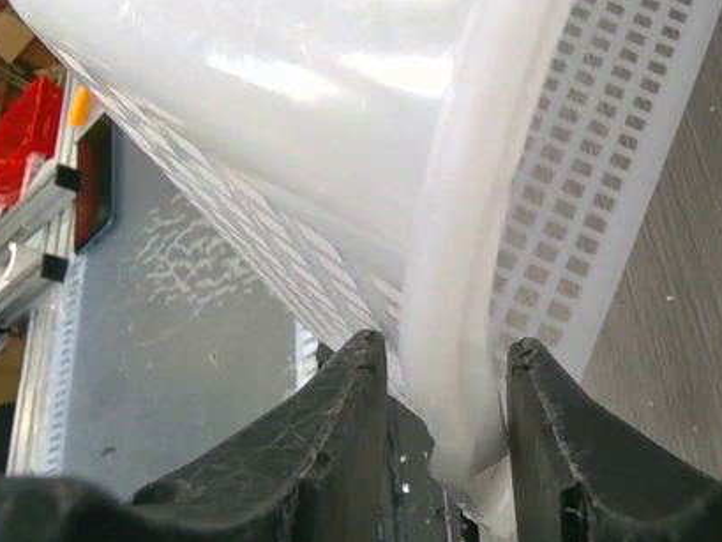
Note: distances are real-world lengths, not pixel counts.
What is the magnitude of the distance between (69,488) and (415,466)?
40.4 cm

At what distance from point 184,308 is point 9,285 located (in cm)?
35.0

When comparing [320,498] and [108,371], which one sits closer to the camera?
[320,498]

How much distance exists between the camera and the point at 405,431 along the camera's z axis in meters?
0.440

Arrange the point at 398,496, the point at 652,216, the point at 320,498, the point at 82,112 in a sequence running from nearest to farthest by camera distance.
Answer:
the point at 320,498
the point at 652,216
the point at 398,496
the point at 82,112

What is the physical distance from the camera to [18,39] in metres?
3.513

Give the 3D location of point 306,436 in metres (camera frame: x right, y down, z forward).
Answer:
(-0.006, 0.020, 0.094)

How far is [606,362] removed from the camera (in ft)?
1.165

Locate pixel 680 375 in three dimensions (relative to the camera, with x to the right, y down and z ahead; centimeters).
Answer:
(14.3, 4.7, 32.5)

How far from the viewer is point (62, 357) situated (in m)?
0.808

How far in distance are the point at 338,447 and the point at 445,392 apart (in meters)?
0.040

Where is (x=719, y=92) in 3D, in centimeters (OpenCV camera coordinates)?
(17.3, -8.6, 34.8)

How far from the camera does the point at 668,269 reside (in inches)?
13.55

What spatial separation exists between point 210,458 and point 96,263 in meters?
0.770

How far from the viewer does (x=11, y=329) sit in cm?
96.5

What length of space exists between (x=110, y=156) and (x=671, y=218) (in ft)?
2.174

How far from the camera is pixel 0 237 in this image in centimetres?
99.1

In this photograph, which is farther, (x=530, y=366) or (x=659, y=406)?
(x=659, y=406)

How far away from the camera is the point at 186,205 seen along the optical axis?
0.707m

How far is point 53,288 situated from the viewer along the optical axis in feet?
2.865

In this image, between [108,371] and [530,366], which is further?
[108,371]

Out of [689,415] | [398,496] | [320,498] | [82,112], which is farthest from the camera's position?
[82,112]

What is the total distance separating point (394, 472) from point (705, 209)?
0.732ft
